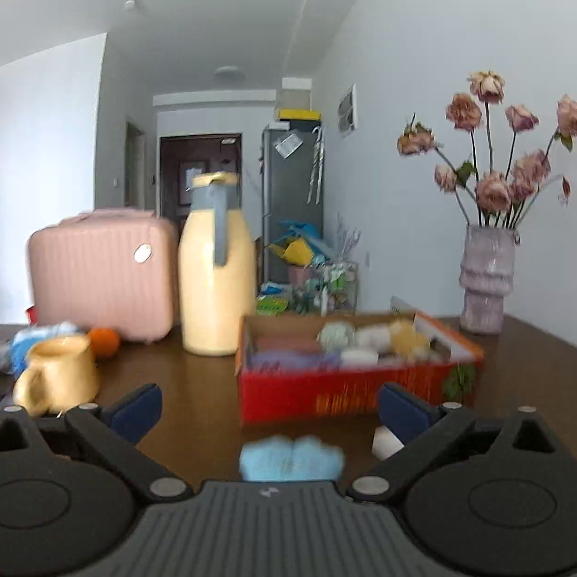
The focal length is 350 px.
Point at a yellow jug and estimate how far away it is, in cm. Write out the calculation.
Position in the image: (215, 272)
Edges: (215, 172), (219, 356)
Size in the image = √((219 - 215)² + (356 - 172)²) = 184 px
Real size ≈ 31.3 cm
Depth = focal length · real size / size in the image = 350 · 31.3 / 184 = 59.5 cm
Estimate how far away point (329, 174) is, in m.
2.875
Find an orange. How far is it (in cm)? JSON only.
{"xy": [103, 342], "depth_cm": 54.8}
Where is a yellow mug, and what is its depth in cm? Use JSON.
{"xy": [56, 372], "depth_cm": 37.7}
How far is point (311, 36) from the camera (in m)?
2.357
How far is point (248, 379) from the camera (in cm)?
37.4
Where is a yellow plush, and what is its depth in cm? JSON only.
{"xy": [405, 336], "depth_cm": 54.1}
